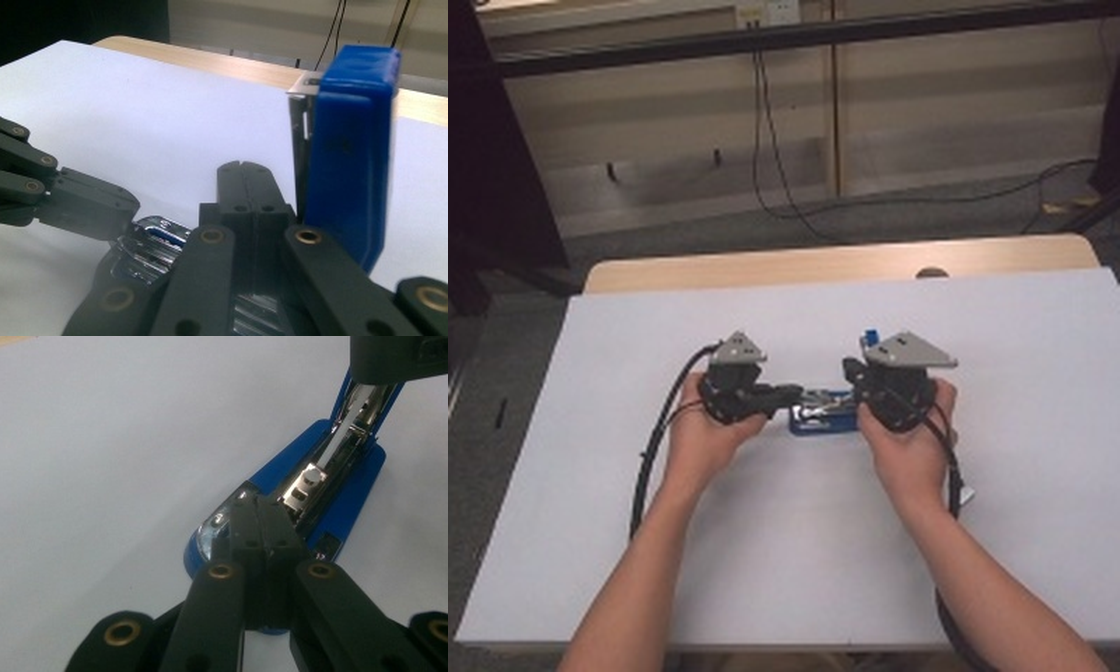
What distance is point [184, 65] from the camera at in centimeters? Return JSON.
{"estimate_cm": 42.4}
Work out how far point [35, 203] is from the camera's viewpoint. Answer in centimeters. Return JSON.
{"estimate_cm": 12.4}
please estimate depth for point [130, 258]
Answer in centimeters. Return JSON.
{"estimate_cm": 15.1}
